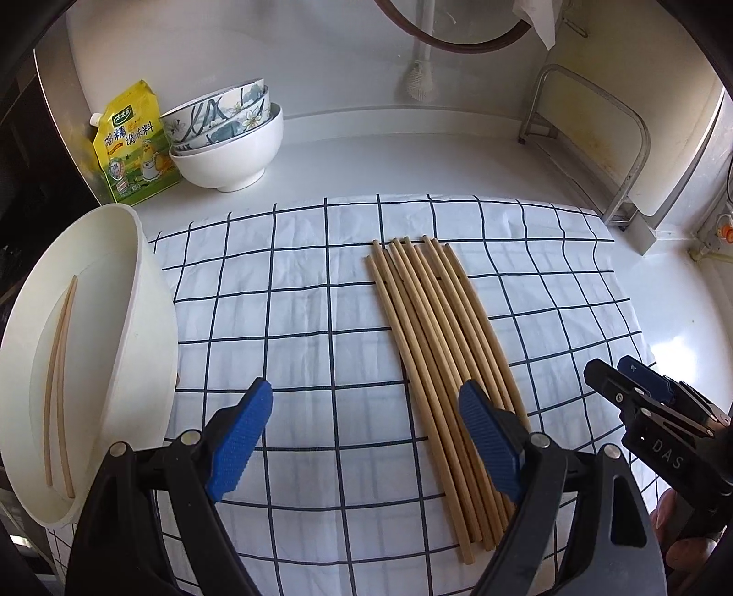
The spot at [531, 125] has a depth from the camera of 33.9 cm.
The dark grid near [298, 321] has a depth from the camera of 19.8 cm.
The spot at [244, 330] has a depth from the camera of 19.4 cm.
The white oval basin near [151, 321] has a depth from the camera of 13.2 cm.
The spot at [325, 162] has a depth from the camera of 30.8 cm.
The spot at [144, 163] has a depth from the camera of 26.0 cm.
